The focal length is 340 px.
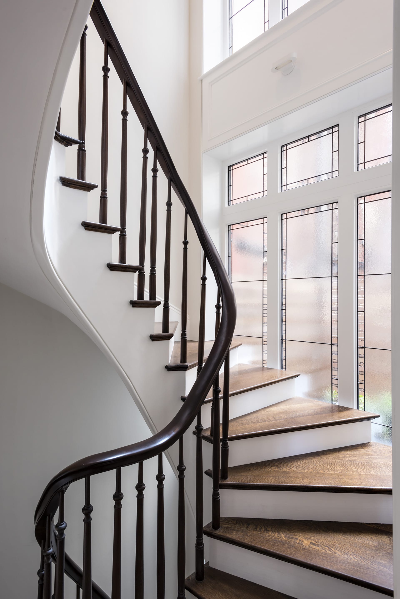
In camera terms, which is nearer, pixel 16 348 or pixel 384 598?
pixel 384 598

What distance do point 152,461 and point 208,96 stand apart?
324 centimetres

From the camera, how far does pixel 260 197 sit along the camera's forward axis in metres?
2.91

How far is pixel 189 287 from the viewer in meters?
3.26

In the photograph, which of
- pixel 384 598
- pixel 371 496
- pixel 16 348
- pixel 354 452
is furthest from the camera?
pixel 16 348

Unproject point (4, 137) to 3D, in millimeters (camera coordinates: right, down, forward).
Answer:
(-517, -430, 901)

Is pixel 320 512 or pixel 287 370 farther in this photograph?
pixel 287 370

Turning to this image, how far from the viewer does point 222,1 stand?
3.33 meters

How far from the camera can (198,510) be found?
146cm

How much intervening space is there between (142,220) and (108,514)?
86.5 inches

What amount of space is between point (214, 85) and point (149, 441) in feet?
10.2

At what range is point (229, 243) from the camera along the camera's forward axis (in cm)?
322

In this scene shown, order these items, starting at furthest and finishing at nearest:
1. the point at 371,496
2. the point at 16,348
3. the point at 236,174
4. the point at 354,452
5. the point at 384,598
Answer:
1. the point at 236,174
2. the point at 16,348
3. the point at 354,452
4. the point at 371,496
5. the point at 384,598

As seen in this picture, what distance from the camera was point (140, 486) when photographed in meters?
1.18

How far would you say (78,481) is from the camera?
243cm

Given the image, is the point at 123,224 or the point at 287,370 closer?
the point at 123,224

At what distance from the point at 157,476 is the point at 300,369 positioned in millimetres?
1673

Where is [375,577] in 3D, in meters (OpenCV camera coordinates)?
(0.63, 0.99, 1.21)

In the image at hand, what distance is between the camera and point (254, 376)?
2418 millimetres

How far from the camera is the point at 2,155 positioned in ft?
3.17

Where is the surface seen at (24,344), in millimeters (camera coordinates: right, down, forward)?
(-1261, 323, 2447)

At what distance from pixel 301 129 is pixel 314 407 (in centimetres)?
208

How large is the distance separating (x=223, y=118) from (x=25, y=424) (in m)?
2.92
